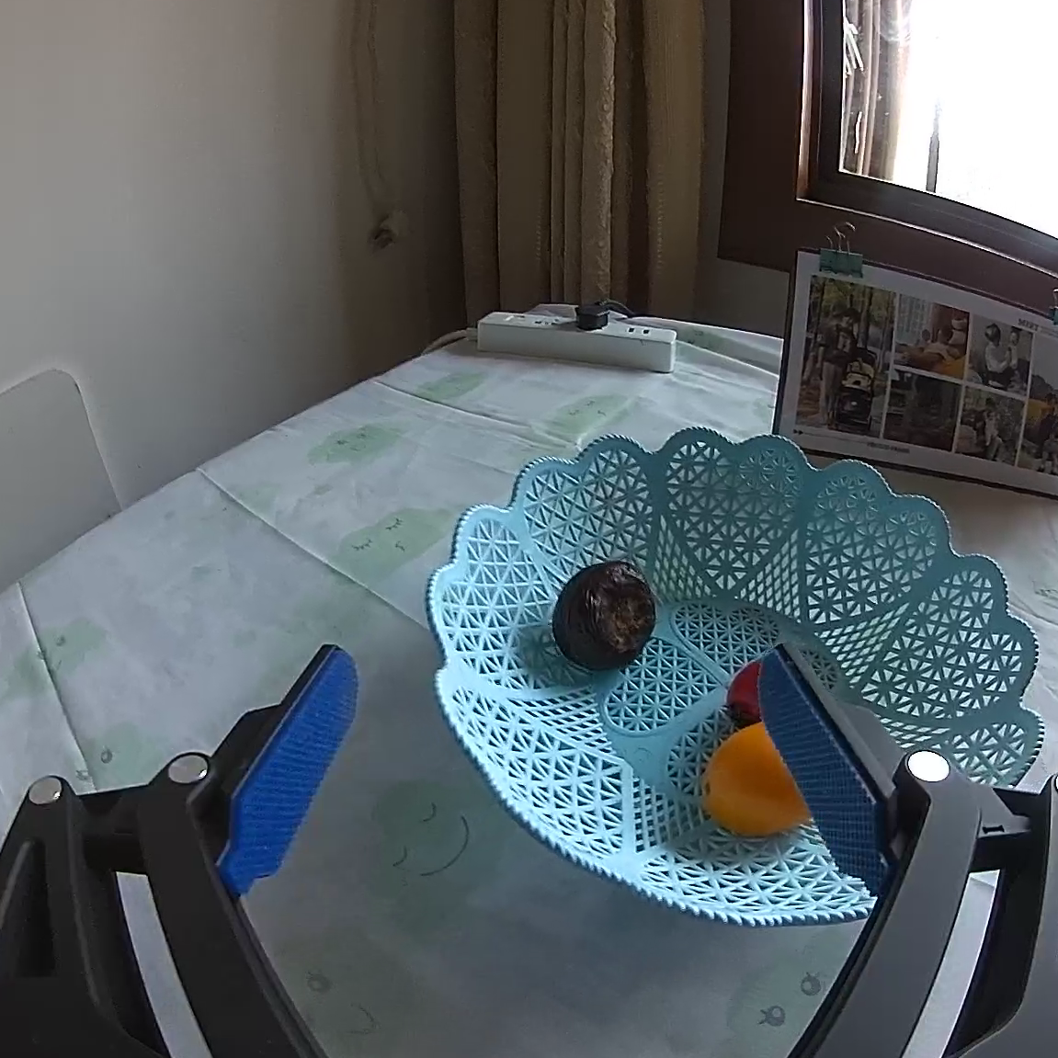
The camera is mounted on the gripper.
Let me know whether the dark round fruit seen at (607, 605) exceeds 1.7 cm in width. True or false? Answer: true
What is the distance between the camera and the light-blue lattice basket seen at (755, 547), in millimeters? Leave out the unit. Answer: 254
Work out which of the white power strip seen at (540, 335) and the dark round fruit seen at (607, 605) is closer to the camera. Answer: dark round fruit
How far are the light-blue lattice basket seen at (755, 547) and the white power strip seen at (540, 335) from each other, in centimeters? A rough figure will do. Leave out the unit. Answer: 33
